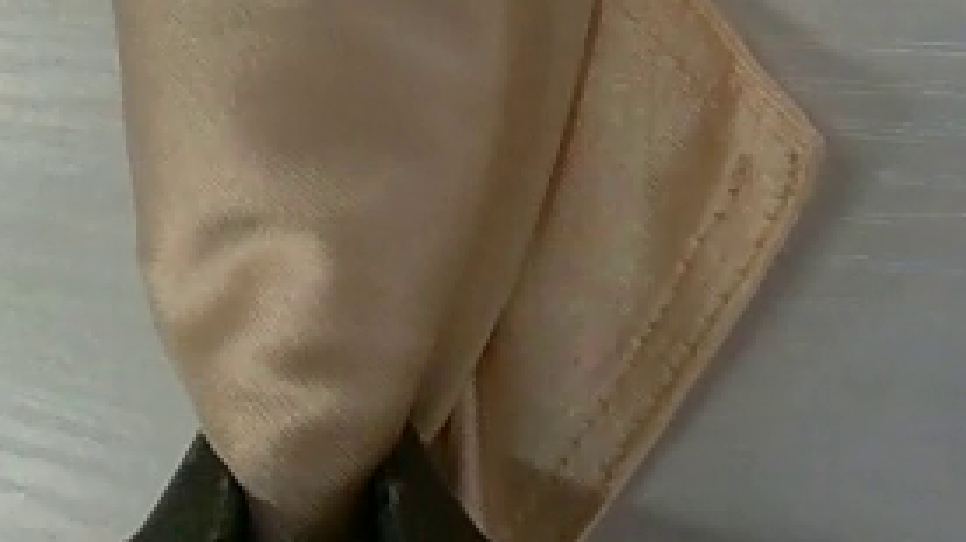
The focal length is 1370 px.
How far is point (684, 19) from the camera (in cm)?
12.4
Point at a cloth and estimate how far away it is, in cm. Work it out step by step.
Position in the image: (470, 180)
Edges: (148, 284), (795, 212)
Size in pixels = sqrt((795 - 148)**2 + (284 - 212)**2) = 651 px
True size ~ 6.1 cm
Depth = focal length * true size / size in pixels = 1370 * 6.1 / 651 = 12.8 cm
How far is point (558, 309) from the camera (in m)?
0.133
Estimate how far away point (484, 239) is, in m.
0.128
